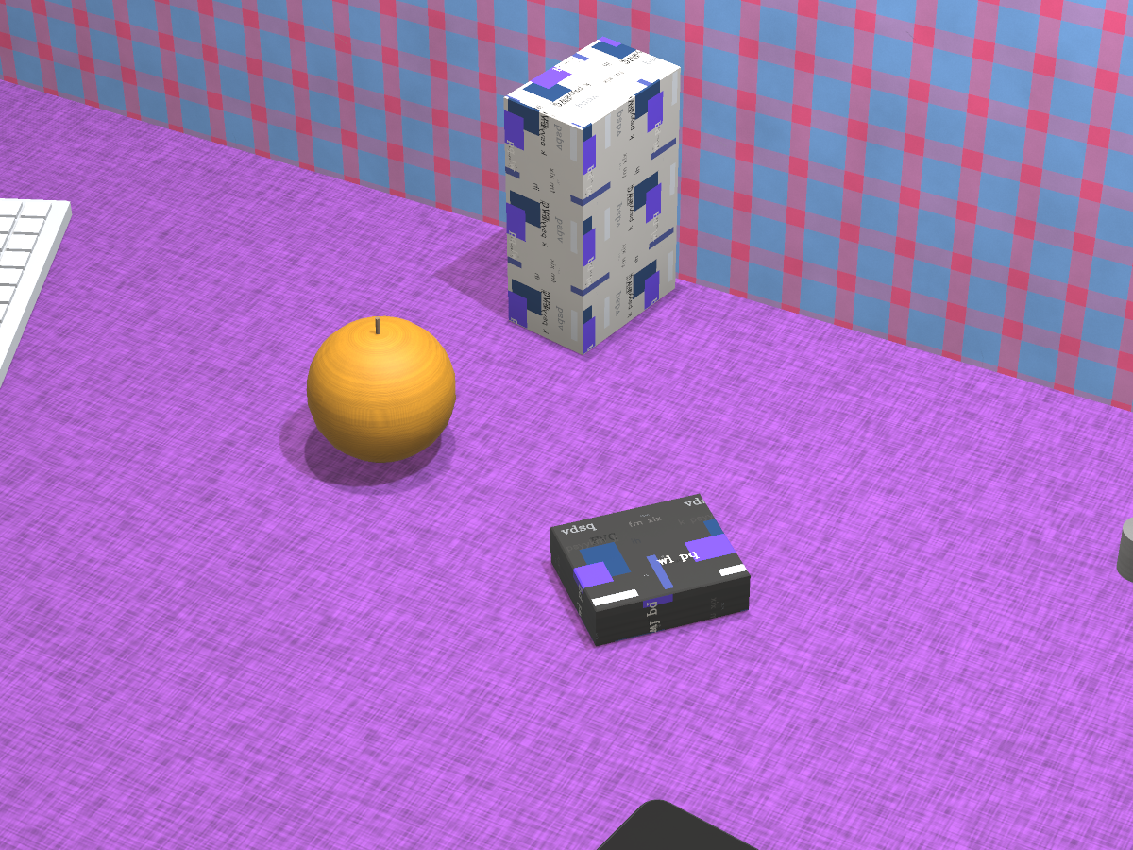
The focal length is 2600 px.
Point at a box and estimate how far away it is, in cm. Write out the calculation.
Pixel: (591, 193)
Edges: (585, 352), (593, 43)
Span in pixels = √((593 − 585)² + (352 − 43)²) = 309 px
Real span ≈ 18.3 cm
Distance from the camera = focal length × real span / span in pixels = 2600 × 18.3 / 309 = 154.0 cm
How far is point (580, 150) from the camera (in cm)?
147.2
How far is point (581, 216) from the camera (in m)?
1.499
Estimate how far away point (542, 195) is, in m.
1.512
